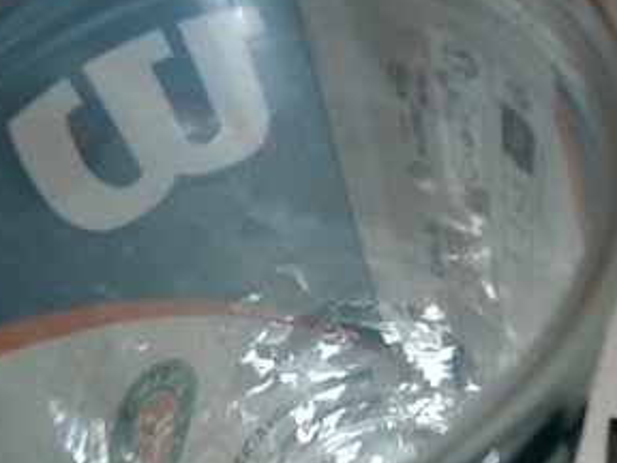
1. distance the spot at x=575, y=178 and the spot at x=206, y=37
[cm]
5.3 cm
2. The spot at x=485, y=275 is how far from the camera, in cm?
14.6 cm
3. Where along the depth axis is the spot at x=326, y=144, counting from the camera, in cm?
12.5 cm
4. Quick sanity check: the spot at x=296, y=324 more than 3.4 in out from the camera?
Yes
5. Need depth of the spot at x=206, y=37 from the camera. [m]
0.108 m
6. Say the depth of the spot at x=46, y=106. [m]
0.110 m
